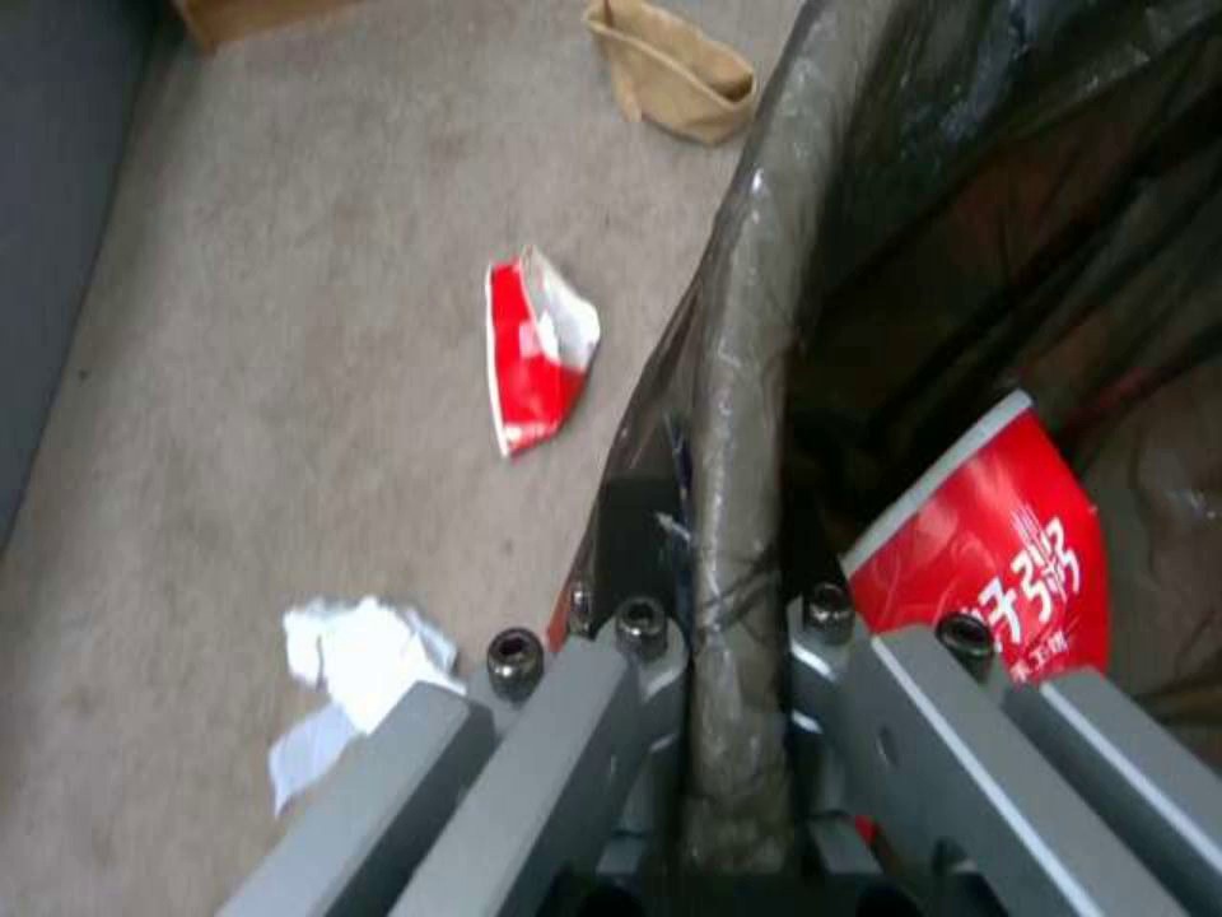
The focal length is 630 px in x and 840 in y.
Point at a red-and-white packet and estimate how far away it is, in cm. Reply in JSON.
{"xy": [545, 329], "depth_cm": 55.3}
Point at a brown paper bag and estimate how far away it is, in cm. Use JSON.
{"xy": [676, 78], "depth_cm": 61.9}
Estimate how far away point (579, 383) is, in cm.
56.3
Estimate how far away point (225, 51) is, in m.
0.89
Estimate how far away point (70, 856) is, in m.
0.50
